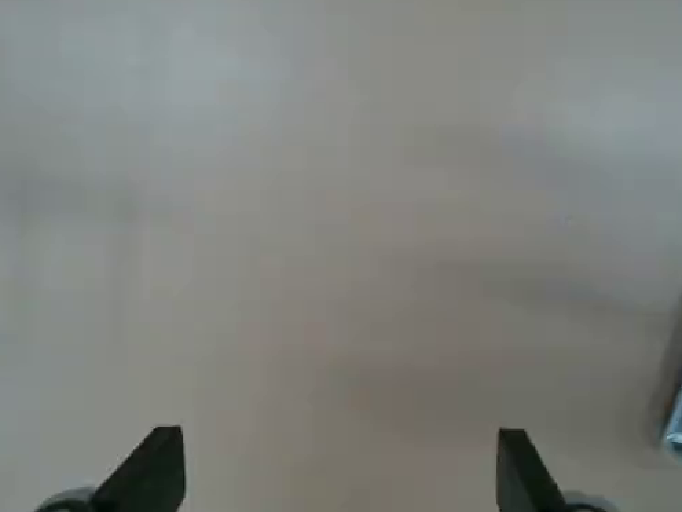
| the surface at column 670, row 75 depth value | 42.2cm |
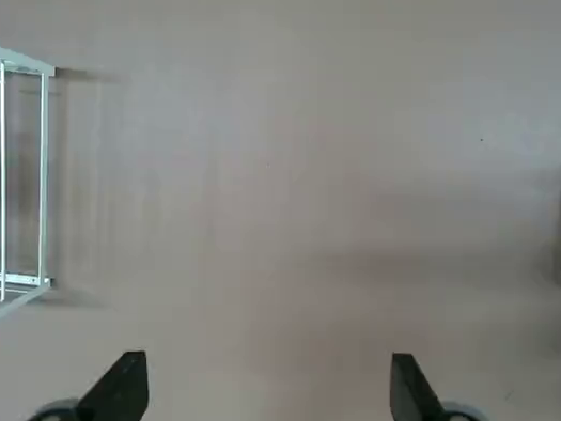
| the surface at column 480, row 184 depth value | 58.1cm |
